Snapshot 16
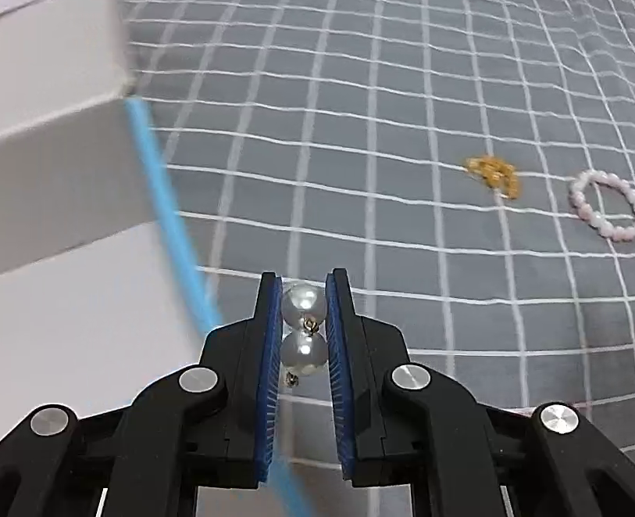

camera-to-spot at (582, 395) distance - 11.0 inches
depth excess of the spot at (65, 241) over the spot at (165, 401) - 8.4 inches
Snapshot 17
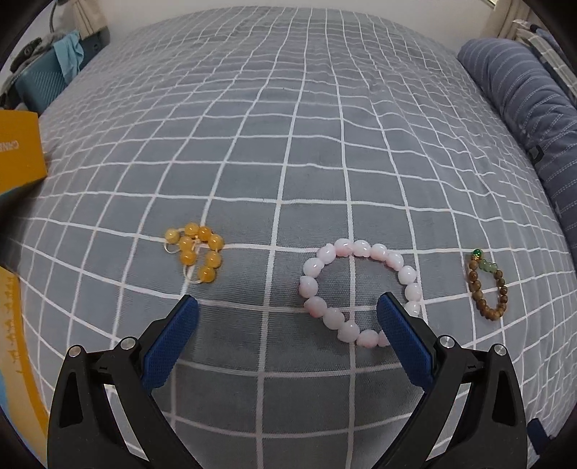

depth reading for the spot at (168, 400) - 3.4 inches
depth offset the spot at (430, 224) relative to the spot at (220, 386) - 2.2 inches
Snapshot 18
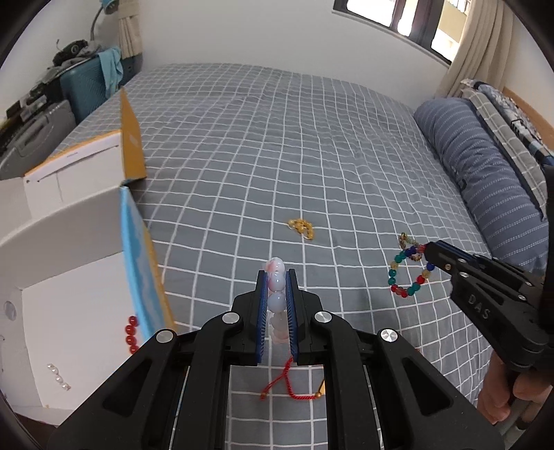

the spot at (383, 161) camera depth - 22.4 inches
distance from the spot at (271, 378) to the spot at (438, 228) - 19.4 inches
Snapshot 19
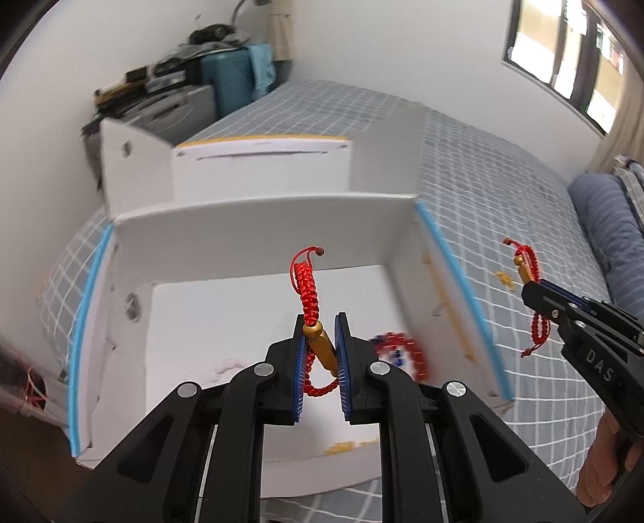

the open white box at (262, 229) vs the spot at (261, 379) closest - the spot at (261, 379)
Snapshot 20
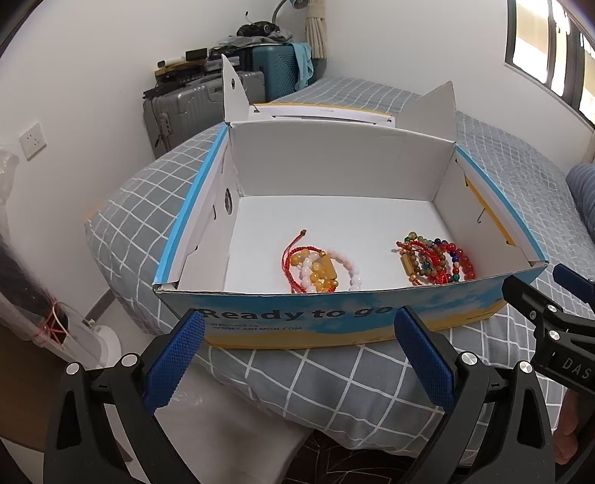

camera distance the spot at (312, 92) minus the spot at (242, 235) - 24.8 inches
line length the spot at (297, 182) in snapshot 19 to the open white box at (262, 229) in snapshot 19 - 8.9 inches
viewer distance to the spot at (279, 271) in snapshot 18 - 5.0 inches
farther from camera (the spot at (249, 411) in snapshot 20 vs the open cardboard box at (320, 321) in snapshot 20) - the spot at (249, 411) in snapshot 20
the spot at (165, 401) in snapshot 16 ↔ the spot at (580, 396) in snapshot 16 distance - 11.7 inches
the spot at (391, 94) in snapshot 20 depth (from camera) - 36.1 inches
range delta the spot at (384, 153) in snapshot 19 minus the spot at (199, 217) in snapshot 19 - 4.1 inches
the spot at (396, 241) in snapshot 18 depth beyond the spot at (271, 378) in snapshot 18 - 6.2 inches
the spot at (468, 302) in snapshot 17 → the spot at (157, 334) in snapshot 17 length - 7.5 inches
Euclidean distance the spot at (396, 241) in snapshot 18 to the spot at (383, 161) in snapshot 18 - 12.6 inches
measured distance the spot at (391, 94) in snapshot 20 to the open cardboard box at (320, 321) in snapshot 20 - 46.0 inches
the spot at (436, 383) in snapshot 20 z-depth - 2.5 inches
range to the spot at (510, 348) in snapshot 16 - 11.5 inches
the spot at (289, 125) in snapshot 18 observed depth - 23.1 inches
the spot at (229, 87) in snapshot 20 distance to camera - 10.7 inches
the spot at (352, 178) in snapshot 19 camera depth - 18.0 inches
